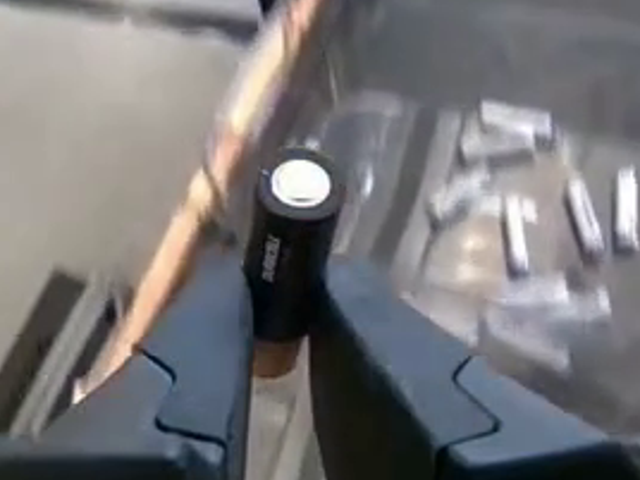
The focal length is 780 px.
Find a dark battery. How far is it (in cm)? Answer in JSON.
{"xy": [287, 232], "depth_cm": 8.8}
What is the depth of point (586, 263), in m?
0.403
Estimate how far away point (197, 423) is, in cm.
6.1
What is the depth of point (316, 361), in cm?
9.1
